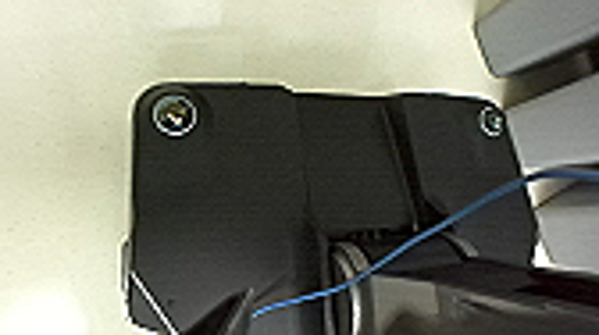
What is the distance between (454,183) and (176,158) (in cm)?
43.0

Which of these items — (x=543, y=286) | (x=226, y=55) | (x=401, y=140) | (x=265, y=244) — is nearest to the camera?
(x=543, y=286)

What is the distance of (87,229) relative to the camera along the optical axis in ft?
2.057

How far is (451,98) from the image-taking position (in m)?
0.582

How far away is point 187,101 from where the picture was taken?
43.0 cm

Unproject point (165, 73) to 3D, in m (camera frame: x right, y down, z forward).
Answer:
(-0.295, -0.209, 0.718)

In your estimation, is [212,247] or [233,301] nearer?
[233,301]

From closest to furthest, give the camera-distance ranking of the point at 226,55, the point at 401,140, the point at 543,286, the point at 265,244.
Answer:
the point at 543,286, the point at 265,244, the point at 401,140, the point at 226,55

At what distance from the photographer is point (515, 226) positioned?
1.807ft

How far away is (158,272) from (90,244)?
0.335 metres

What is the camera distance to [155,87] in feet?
1.423

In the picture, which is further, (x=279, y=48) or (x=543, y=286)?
(x=279, y=48)

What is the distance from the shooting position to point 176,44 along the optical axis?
2.412 feet

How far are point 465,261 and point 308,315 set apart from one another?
0.626ft

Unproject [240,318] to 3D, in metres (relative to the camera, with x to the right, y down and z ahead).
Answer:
(-0.025, 0.066, 0.140)

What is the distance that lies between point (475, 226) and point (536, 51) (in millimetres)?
666

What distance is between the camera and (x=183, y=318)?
37.6 centimetres

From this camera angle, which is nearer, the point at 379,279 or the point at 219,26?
the point at 379,279

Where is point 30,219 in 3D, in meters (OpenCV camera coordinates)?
(-0.503, 0.098, 0.606)

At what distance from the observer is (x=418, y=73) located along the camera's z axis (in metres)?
0.939

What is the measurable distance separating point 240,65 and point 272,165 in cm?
42.2

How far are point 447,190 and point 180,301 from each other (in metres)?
0.422

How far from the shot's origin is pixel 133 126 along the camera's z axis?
41.8 cm
